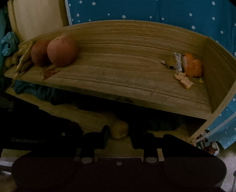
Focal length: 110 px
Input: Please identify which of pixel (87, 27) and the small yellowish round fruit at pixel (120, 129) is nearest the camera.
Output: the small yellowish round fruit at pixel (120, 129)
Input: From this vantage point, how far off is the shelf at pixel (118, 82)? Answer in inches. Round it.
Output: 6in
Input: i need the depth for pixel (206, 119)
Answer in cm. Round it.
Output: 11cm
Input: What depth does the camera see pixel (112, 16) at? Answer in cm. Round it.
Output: 16cm
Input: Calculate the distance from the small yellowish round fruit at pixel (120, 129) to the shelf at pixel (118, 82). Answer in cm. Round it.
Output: 6cm
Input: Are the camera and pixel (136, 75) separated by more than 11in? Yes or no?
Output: no
